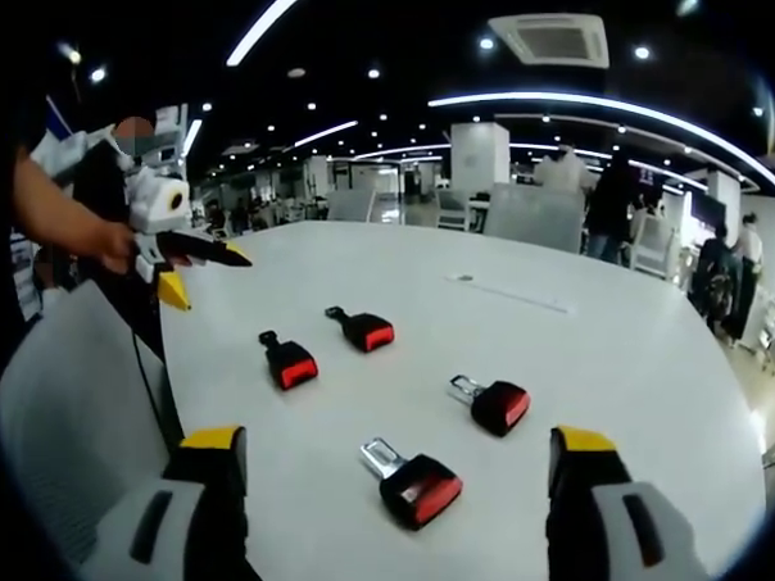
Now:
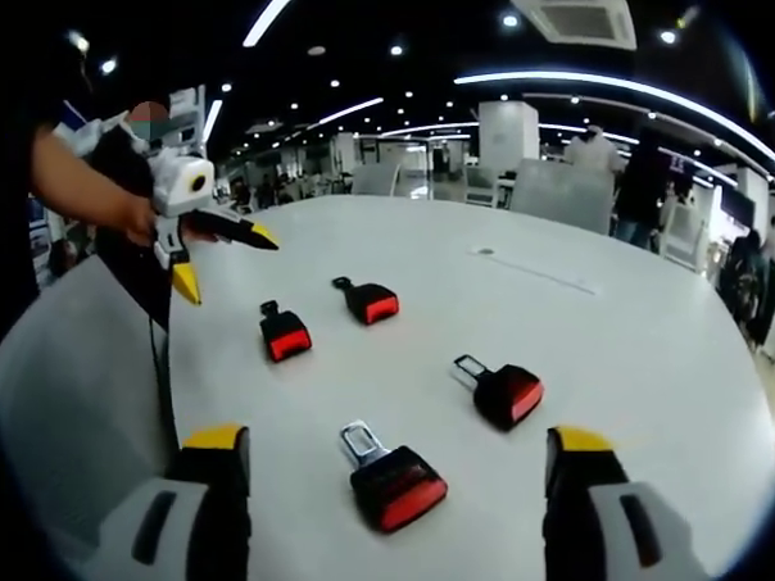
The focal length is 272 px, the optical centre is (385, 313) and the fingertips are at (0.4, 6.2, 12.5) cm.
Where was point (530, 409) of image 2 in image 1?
[520, 418]
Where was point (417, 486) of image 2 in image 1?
[438, 486]
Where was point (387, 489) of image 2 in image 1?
[413, 491]
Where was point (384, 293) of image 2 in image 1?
[380, 322]
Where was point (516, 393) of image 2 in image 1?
[508, 403]
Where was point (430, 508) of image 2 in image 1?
[449, 504]
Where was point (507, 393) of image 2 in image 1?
[501, 404]
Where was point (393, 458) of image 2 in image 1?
[414, 465]
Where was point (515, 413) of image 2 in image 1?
[508, 421]
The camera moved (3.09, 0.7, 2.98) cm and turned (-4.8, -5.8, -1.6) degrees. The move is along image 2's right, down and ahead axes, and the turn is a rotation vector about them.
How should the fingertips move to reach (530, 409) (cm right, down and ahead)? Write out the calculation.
Match in image 1: (520, 418)
Lens distortion: noticeable, but triangulation still works here
Without the rotation = (520, 418) rotated by (4.8, 5.8, 1.6) degrees = (549, 402)
Disparity in x = 549 - 530 = 19 px
Pixels from centre = 549 - 385 = 164 px
Depth = (focal length × move right - pixels from centre × move ahead) / disparity = (272 × 3.09 - 164 × 2.98) / 19 = (840.48 - 488.72) / 19 = 351.76 / 19 = 18.5 cm
Right of the camera ≈ 11.5 cm
Down from the camera ≈ 7.7 cm
From the fingertips = (right, down, depth) - fingertips = (11.5, 7.7, 18.5) - (0.4, 6.2, 12.5) = (11.1, 1.5, 6.0) cm
Between the fingers? no
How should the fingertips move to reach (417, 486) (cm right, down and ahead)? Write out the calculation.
Match in image 1: (438, 486)
Lens distortion: too large to triangulate
Depth by eye ≈ 13.3 cm
Right of the camera ≈ 1.8 cm
Down from the camera ≈ 10.0 cm
From the fingertips = (right, down, depth) - fingertips = (1.8, 10.0, 13.3) - (0.4, 6.2, 12.5) = (1.4, 3.8, 0.8) cm
Between the fingers? no
